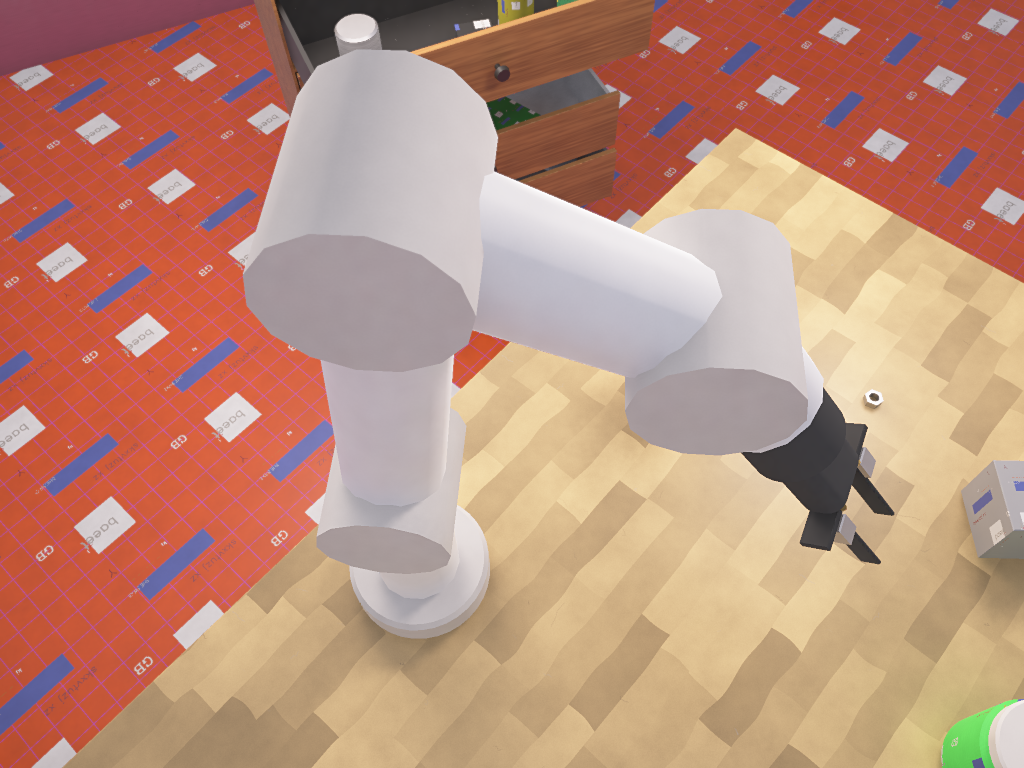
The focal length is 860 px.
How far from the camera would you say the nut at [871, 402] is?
around 860 mm
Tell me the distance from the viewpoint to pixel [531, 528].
around 806 mm
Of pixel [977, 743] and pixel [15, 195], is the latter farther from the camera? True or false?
true
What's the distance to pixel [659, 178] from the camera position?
around 2224 mm
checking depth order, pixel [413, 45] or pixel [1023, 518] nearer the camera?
pixel [1023, 518]
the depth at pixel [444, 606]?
around 734 mm
